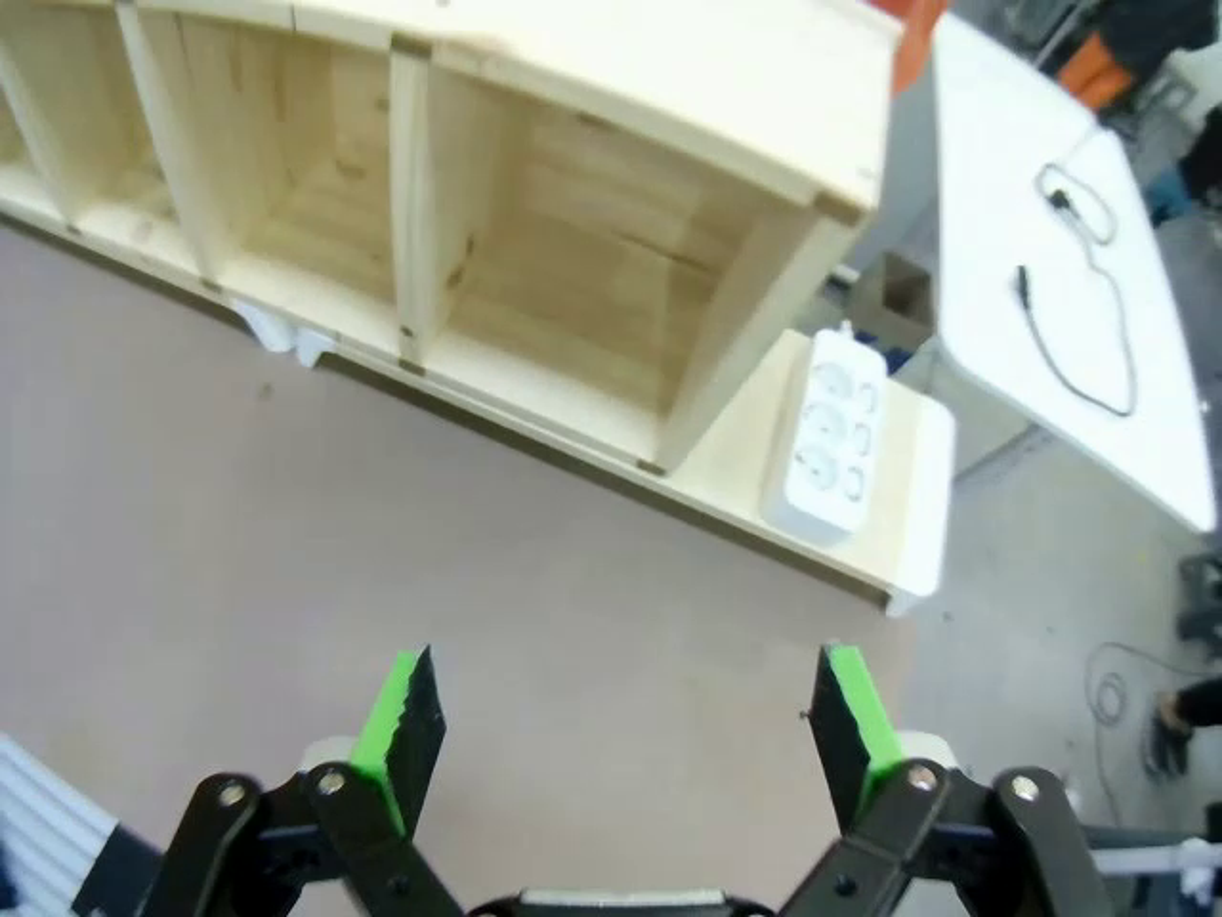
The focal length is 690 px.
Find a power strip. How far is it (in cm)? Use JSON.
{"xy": [825, 423], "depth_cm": 52.0}
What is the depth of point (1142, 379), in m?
0.868
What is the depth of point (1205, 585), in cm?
199.9
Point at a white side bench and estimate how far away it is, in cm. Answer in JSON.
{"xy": [993, 153], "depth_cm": 101.1}
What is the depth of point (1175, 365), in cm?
92.5
